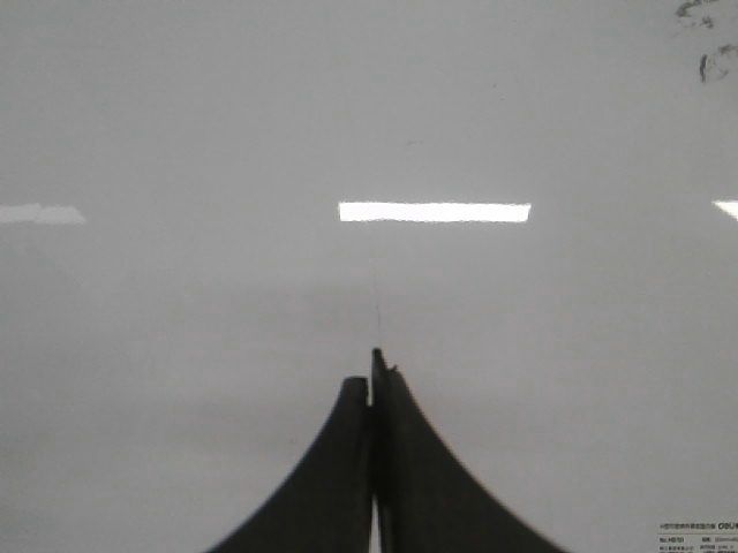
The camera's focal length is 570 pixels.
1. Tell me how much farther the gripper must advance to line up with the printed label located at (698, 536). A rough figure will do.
Roughly 0.12 m.
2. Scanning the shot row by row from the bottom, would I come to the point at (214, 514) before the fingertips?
Yes.
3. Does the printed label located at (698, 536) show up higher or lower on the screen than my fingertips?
The printed label located at (698, 536) is lower in the image.
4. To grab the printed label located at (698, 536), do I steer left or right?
It's right for the printed label located at (698, 536).
